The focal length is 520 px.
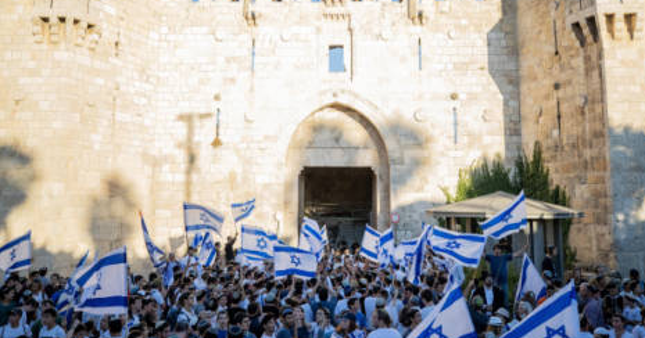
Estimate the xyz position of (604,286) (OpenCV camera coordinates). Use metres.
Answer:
(5.18, 2.15, 9.55)

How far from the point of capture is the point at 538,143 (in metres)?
17.7

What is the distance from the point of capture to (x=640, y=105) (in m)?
14.4

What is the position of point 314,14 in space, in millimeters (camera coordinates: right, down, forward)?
(-311, -5826, 19332)

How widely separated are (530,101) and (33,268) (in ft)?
54.5

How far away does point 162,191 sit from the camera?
18.8 metres

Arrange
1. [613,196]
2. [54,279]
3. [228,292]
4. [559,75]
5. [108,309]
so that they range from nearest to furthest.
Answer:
1. [108,309]
2. [228,292]
3. [54,279]
4. [613,196]
5. [559,75]

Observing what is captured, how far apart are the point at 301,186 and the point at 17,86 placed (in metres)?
10.2

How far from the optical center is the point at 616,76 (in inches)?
573

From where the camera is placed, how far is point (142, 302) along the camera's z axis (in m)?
8.17

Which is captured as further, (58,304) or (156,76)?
(156,76)

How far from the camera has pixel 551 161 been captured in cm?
1702

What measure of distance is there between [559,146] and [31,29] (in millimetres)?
16928

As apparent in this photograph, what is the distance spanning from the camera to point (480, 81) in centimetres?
1910

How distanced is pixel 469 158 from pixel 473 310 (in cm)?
1159

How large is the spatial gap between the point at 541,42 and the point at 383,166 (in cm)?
705

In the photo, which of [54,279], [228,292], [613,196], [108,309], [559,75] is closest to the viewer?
[108,309]

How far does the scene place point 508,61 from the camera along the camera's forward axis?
19.1 m

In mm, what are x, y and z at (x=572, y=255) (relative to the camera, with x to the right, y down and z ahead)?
(7432, 2574, 15431)

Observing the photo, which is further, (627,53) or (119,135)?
(119,135)

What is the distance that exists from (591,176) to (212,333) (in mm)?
12721

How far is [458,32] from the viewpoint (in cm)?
1922

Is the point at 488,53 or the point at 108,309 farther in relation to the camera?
the point at 488,53
